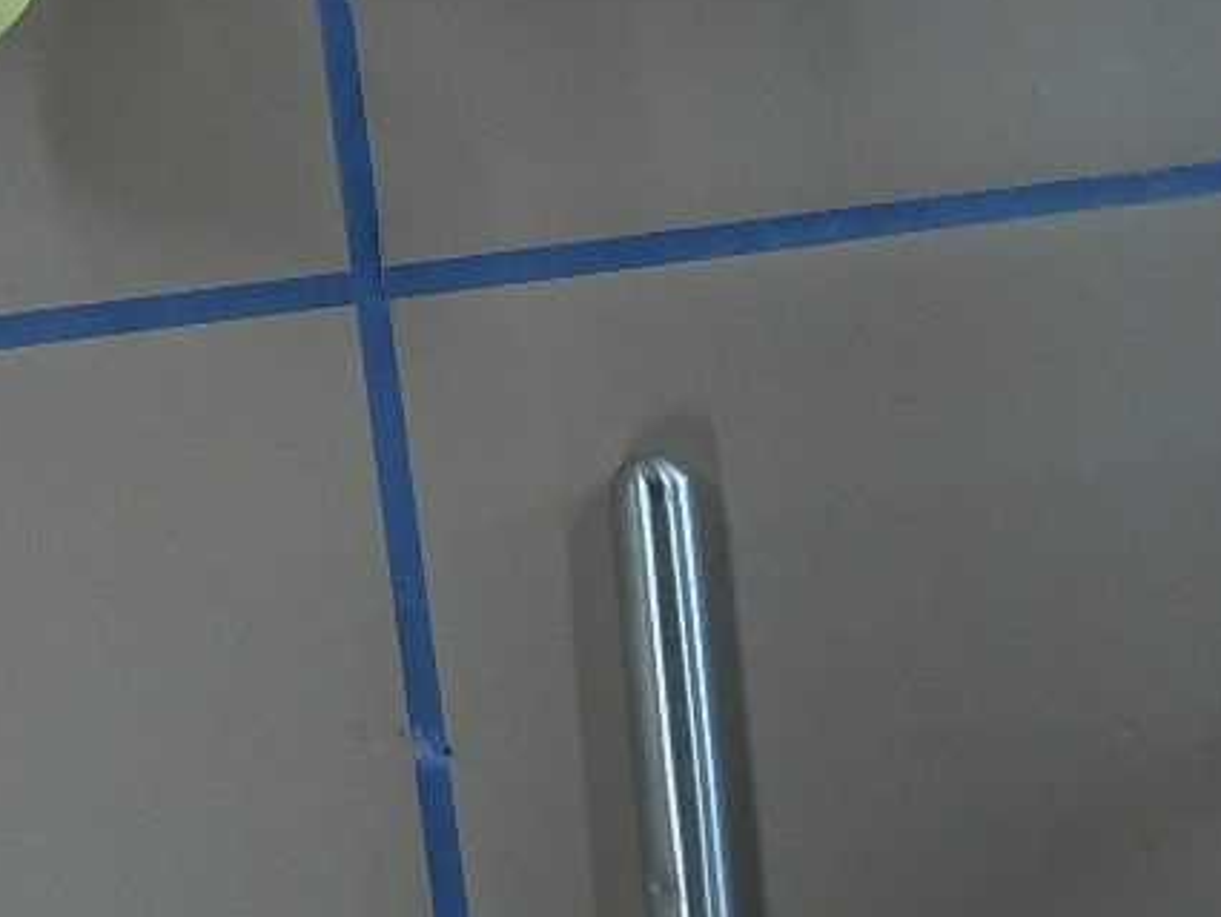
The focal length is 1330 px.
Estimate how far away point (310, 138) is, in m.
0.39
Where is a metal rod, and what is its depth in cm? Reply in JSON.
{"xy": [654, 491], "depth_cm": 37.5}
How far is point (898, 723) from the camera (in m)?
0.39
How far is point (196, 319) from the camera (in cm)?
38.6
